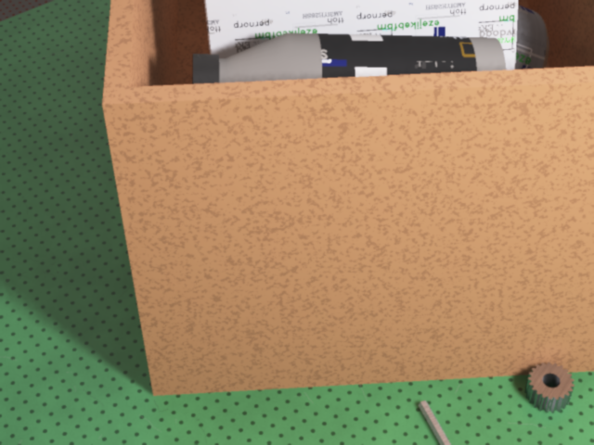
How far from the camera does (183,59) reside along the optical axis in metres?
0.84

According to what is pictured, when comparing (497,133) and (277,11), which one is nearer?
(497,133)

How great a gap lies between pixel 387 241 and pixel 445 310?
0.221ft

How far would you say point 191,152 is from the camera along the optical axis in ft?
1.64

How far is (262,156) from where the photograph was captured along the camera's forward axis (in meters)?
0.50

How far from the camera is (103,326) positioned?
2.202 ft

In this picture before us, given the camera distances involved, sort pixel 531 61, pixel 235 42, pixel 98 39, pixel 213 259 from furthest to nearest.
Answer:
1. pixel 98 39
2. pixel 531 61
3. pixel 235 42
4. pixel 213 259

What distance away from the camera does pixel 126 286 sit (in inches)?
27.26

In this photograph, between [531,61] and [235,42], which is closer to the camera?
[235,42]

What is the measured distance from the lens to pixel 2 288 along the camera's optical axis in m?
0.69

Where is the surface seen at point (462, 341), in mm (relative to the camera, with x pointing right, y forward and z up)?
(92, 618, -66)

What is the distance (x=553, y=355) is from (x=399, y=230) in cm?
14.8

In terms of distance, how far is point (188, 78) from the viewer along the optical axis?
2.707 ft

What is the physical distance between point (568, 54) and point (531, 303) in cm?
25.5

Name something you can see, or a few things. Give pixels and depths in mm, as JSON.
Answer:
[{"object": "gear", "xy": [549, 387], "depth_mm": 623}]

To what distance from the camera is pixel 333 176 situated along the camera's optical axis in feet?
1.70

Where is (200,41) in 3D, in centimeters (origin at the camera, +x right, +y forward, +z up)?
(-7.5, 85.5, 13.9)

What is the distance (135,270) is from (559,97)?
22.1 cm
